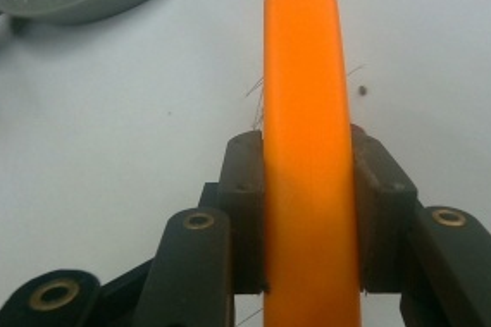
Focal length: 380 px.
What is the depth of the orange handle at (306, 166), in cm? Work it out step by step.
True span ≈ 2.0 cm
Endpoints: (266, 166), (352, 166)
Apparent span = 352 - 266 = 86 px
Distance from the camera = focal length * true span / apparent span = 380 * 2.0 / 86 = 8.8 cm
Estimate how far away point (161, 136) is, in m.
0.250
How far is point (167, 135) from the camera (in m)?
0.249
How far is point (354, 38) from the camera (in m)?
0.248
